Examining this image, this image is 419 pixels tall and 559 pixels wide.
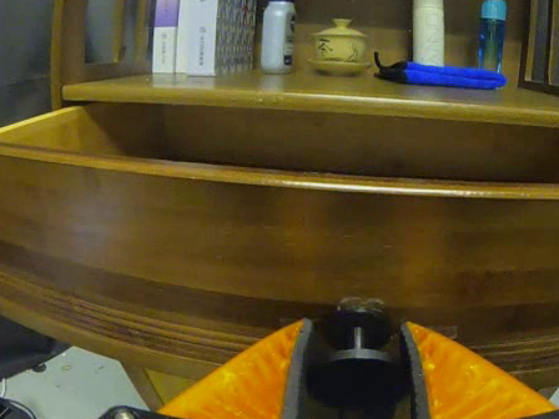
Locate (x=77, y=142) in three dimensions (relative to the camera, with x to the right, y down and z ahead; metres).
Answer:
(-0.169, -0.055, 0.306)

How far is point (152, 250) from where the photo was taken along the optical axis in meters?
0.165

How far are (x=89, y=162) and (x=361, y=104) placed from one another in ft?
0.638

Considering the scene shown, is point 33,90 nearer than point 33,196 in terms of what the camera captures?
No

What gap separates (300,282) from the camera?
0.157m

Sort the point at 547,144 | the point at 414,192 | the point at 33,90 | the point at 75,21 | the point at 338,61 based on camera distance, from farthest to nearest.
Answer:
the point at 33,90, the point at 338,61, the point at 547,144, the point at 75,21, the point at 414,192

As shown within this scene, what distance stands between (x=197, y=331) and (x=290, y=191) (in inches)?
3.64

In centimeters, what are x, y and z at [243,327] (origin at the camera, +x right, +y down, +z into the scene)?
(-1.7, 6.0, 17.3)

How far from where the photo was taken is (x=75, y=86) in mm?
313

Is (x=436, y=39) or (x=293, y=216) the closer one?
(x=293, y=216)

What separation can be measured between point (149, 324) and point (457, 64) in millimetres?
589

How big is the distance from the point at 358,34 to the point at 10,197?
1.442 feet

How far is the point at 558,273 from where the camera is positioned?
0.446 ft

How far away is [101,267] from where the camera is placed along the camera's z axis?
0.176 metres

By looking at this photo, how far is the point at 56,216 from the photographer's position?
17.0 centimetres

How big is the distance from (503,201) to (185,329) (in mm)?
150

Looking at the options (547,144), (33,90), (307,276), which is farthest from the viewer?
(33,90)

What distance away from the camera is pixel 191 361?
18.9 cm

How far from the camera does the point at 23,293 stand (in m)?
0.202

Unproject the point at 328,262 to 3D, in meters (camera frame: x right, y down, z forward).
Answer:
(0.018, 0.023, 0.151)

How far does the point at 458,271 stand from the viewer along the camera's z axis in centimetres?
14.3

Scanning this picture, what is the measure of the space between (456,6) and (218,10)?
377mm

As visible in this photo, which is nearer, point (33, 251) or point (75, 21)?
point (33, 251)
